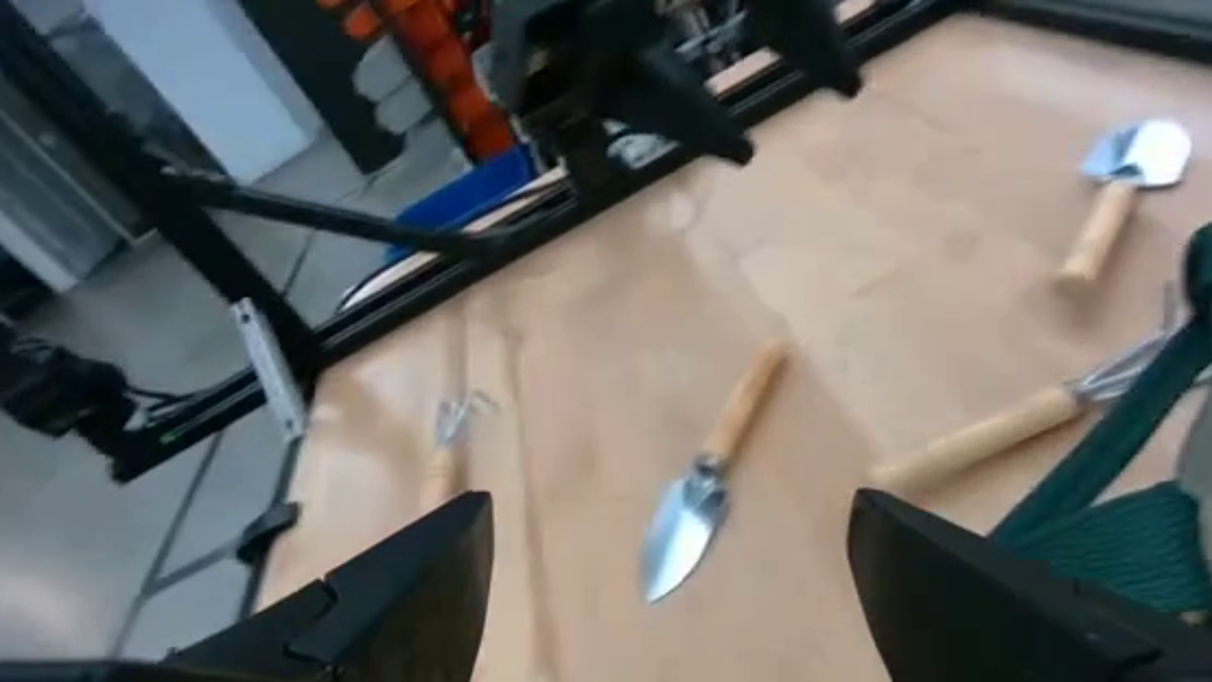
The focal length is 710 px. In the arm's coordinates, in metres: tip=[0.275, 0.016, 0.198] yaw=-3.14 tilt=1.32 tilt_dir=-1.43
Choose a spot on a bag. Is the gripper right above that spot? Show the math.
Bag: at (1208, 438)
Spot straight below the gripper: below the image
Offset right in the image: about 0.093 m
Offset up in the image: about 0.033 m
Image right, in the arm's axes = (cos(yaw), sin(yaw)) = (cos(-3.14), sin(-3.14)) = (-1.000, -0.002)
Image up, in the arm's axes = (-sin(yaw), cos(yaw)) = (0.002, -1.000)
Move = offset right * image right + offset up * image up = 0.093 * (-1.000, -0.002) + 0.033 * (0.002, -1.000) = (-0.093, -0.033) m
Goal = tip + move = (0.275, 0.016) + (-0.093, -0.033) = (0.182, -0.017) m
Distance to move = sqrt((-0.093)^2 + (-0.033)^2) = 0.099 m
Lined up (within 0.02 m)? 0.099 >= 0.02, so no
